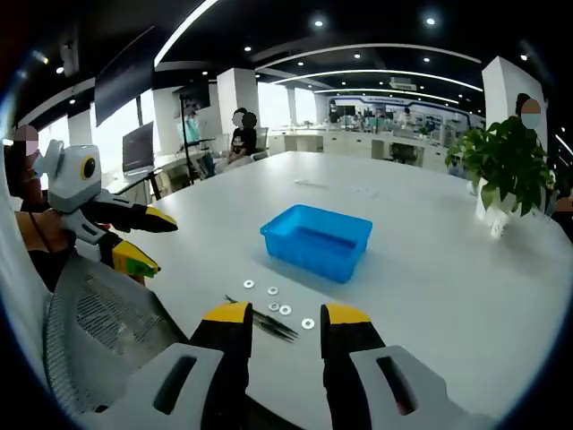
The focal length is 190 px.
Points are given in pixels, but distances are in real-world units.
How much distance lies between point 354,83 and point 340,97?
0.697m

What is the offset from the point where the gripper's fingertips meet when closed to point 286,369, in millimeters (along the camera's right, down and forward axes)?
(-6, 101, 33)

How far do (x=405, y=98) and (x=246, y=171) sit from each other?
5968 millimetres

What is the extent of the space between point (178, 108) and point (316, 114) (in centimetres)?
490.7

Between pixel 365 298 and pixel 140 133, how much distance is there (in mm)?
1082

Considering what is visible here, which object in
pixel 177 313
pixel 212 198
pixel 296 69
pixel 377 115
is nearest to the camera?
pixel 177 313

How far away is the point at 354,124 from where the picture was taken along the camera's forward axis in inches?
170.58

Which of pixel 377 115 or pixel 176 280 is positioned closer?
pixel 176 280

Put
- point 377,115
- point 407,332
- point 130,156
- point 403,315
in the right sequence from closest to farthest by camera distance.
1. point 407,332
2. point 403,315
3. point 130,156
4. point 377,115

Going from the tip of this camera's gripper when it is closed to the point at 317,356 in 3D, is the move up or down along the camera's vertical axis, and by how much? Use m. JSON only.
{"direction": "down", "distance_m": 0.092}

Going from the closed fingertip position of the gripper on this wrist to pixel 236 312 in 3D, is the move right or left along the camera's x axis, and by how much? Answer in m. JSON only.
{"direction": "left", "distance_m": 0.030}

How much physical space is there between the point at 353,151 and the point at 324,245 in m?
2.541

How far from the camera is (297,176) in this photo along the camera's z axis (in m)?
0.760

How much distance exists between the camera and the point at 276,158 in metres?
1.163

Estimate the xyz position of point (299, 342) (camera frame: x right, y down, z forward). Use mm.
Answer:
(14, 145, 190)

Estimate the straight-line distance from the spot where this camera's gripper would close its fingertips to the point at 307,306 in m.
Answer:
0.126

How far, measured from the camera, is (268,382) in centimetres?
14.5

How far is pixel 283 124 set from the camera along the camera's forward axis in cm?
479.0

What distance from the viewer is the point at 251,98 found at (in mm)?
3714

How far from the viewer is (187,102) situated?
1.519 metres

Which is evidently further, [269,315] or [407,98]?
[407,98]

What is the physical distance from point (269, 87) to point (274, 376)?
5460mm

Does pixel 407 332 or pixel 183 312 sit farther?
pixel 183 312

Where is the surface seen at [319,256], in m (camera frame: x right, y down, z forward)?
(0.045, 0.054, 0.269)

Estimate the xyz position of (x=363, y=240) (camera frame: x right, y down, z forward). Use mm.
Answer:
(113, 32, 269)

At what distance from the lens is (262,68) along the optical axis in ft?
11.617

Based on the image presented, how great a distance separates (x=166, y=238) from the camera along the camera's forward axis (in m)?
0.409
